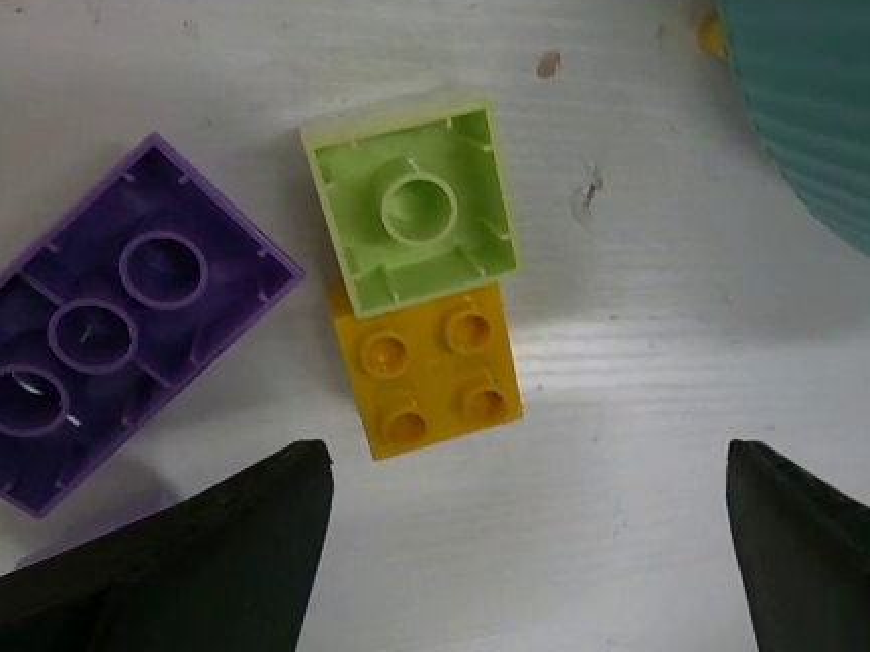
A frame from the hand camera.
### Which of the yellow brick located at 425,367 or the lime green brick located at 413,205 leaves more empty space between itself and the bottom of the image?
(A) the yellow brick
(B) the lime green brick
B

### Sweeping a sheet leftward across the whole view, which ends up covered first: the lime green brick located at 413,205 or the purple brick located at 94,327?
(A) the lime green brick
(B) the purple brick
A

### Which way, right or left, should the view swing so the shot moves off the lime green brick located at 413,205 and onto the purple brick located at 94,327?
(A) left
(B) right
A

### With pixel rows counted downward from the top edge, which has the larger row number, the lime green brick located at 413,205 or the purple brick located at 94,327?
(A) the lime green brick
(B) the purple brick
B

